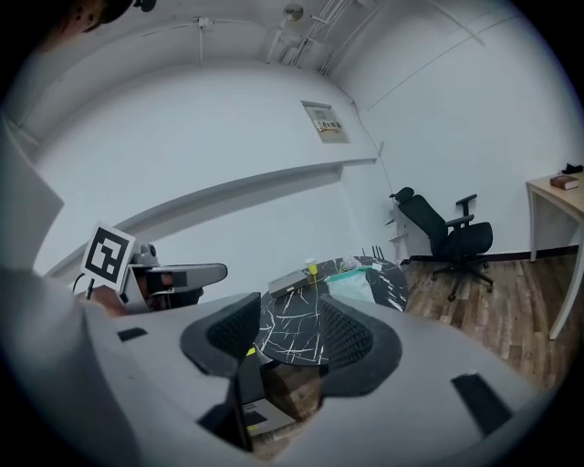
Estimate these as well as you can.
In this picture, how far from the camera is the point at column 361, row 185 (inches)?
52.0 inches
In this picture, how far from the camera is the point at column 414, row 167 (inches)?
45.3 inches
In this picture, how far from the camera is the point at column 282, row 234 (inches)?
40.5 inches
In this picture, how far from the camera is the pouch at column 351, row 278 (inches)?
15.9 inches
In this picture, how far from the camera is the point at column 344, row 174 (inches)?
49.9 inches
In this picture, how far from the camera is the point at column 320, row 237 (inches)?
45.7 inches
